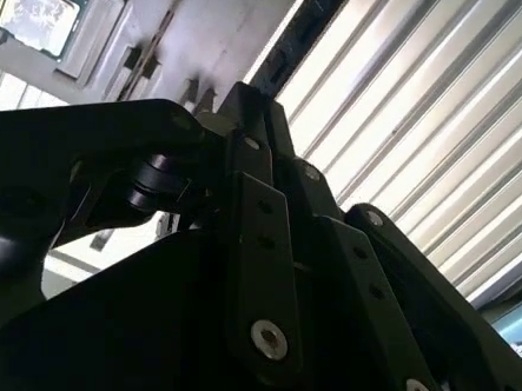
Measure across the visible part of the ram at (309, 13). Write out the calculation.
Physical size ≈ 1.1 cm
Edges: (299, 6), (327, 25)
Apparent size = sqrt((327 - 299)^2 + (25 - 6)^2) = 34 px
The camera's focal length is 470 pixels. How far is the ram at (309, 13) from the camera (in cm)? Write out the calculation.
Distance = focal length * physical size / apparent size = 470 * 1.1 / 34 = 15.2 cm
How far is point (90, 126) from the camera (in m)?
0.094
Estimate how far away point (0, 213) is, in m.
0.068
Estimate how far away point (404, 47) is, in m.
0.252
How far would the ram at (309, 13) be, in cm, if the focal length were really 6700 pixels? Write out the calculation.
Distance = focal length * physical size / apparent size = 6700 * 1.1 / 34 = 216.8 cm
